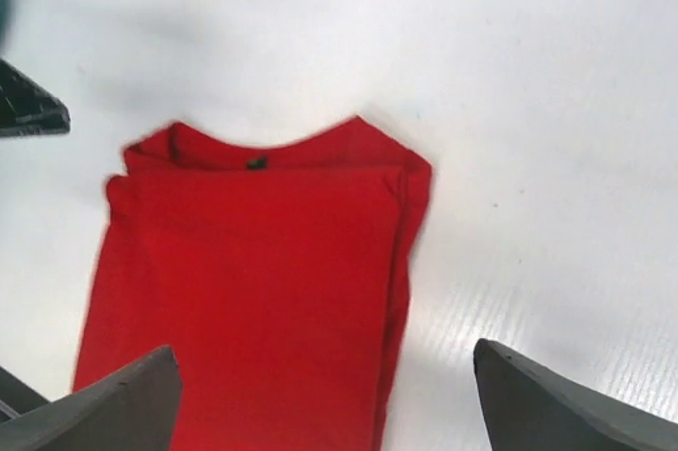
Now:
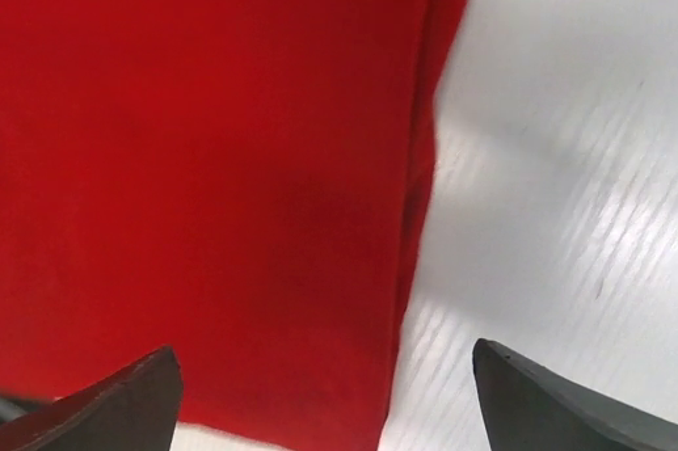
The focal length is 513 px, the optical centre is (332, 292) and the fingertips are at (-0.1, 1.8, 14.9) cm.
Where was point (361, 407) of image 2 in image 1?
[355, 450]
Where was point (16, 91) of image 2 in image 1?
[172, 252]
